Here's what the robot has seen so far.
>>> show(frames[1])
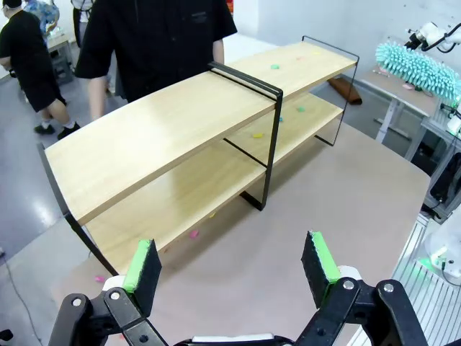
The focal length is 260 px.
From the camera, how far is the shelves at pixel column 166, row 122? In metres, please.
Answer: 0.42
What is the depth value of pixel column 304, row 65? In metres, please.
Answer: 0.61
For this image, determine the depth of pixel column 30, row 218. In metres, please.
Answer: 1.61
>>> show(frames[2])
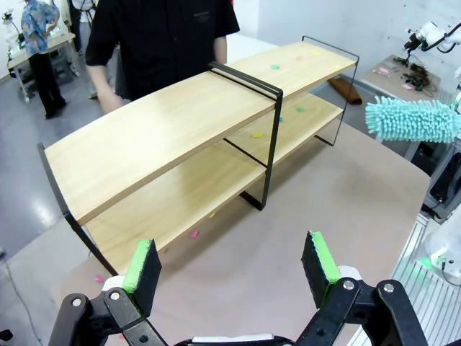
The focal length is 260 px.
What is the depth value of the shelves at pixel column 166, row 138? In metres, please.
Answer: 0.39
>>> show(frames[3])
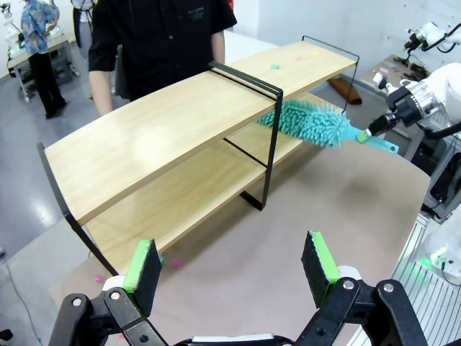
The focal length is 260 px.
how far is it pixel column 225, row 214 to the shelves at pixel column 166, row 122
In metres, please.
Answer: 0.36
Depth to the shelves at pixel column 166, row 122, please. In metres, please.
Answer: 0.42
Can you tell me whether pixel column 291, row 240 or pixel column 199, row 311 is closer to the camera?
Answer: pixel column 199, row 311
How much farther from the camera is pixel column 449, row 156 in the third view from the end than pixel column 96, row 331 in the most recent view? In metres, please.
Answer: 1.31
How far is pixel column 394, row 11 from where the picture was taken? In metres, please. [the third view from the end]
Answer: 2.15
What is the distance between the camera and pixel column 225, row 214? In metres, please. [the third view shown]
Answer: 0.71
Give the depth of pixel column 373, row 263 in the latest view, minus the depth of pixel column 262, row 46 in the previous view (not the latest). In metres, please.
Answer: -1.05
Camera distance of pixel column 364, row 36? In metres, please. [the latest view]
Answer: 2.60
